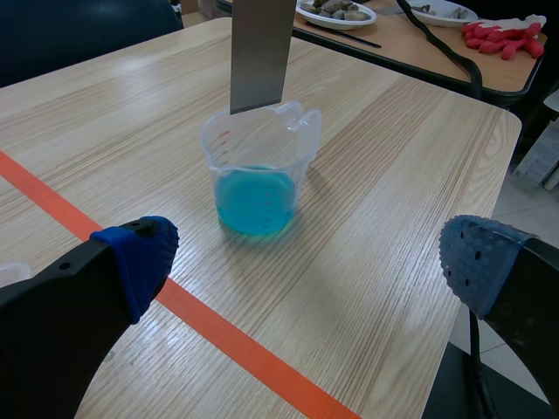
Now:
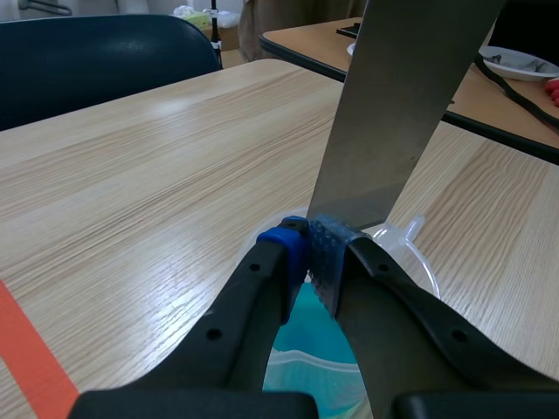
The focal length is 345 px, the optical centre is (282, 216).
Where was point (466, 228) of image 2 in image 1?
[373, 135]
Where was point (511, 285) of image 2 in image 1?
[398, 167]
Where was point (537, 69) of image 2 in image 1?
[458, 16]
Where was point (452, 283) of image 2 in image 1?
[356, 168]
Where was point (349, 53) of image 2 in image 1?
[296, 9]
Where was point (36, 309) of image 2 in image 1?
[70, 195]
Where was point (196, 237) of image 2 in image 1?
[175, 150]
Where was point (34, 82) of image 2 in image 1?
[24, 44]
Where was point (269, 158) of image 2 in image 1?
[227, 96]
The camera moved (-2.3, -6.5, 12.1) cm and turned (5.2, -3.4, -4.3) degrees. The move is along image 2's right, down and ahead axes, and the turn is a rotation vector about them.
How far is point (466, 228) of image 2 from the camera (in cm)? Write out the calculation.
Same point in image 1: (373, 135)
Lens distortion: small
With the camera's turn undone = (373, 135) rotated by (-5.2, 3.4, 4.3) degrees = (398, 174)
Shift in x = 398 - 466 = -68 px
Pixels from centre = 398 - 282 = 116 px
Depth = (focal length * move right - pixels from centre * move ahead) / shift = (345 * (-2.3) - 116 * 12.1) / (-68) = (-793.5 - 1403.6) / (-68) = -2197.1 / (-68) = 32.3 cm
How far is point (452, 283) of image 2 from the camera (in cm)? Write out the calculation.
Same point in image 1: (356, 168)
Lens distortion: small
With the camera's turn undone = (356, 168) rotated by (-5.2, 3.4, 4.3) degrees = (379, 206)
Shift in y = 206 - 283 = -77 px
Pixels from centre = 206 - 216 = -10 px
Depth = (focal length * move down - pixels from centre * move ahead) / shift = (345 * (-6.5) - (-10) * 12.1) / (-77) = (-2242.5 - (-121)) / (-77) = -2121.5 / (-77) = 27.6 cm
